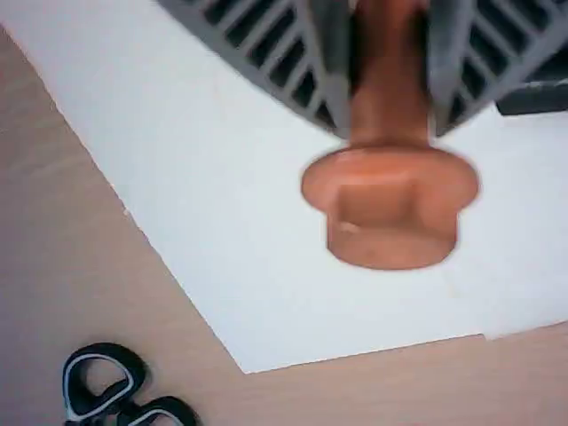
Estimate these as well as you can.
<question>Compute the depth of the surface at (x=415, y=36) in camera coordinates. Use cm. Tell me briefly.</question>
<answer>Close to 8.4 centimetres.</answer>
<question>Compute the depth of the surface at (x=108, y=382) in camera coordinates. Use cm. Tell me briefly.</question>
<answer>Close to 20.9 centimetres.</answer>
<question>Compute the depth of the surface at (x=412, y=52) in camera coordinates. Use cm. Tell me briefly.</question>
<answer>Close to 8.3 centimetres.</answer>
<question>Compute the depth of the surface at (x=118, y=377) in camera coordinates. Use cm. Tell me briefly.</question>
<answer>Close to 21.0 centimetres.</answer>
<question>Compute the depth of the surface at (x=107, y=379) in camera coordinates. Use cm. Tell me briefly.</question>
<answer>Close to 20.9 centimetres.</answer>
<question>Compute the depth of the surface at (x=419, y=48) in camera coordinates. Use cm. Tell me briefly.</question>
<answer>Close to 8.4 centimetres.</answer>
